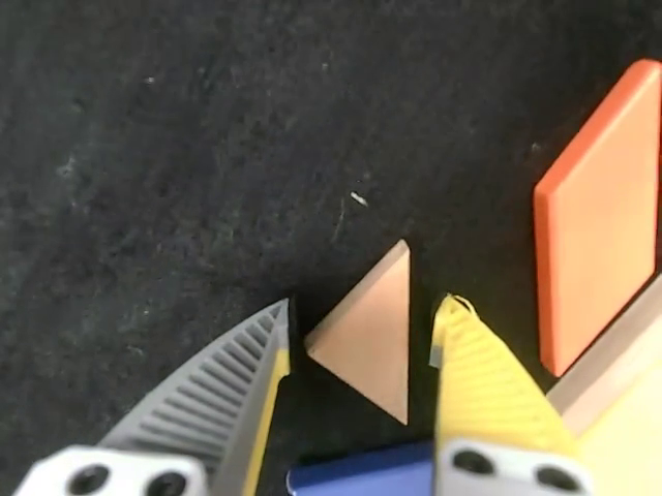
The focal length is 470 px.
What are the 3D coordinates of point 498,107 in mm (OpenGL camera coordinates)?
(39, 30, -105)

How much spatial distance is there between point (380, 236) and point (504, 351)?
0.122ft

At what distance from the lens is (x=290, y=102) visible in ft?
0.332

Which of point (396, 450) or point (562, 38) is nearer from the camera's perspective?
point (562, 38)

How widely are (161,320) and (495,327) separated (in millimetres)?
84

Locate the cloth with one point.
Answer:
(186,156)

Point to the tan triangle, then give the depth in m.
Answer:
(365, 335), 0.115 m

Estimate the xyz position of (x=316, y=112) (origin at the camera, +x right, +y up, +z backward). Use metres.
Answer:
(-0.001, 0.028, -0.102)

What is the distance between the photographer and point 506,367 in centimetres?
9.8

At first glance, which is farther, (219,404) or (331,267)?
(331,267)

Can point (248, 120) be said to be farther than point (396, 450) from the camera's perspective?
No

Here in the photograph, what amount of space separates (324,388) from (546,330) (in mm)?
58

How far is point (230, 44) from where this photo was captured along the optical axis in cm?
9.7

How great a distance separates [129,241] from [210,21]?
0.166ft

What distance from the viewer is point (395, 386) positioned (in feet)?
0.398

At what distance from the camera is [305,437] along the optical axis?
0.128 metres

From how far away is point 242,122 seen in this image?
0.334ft

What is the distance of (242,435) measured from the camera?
3.30 inches

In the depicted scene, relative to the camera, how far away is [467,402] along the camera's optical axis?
0.089 m
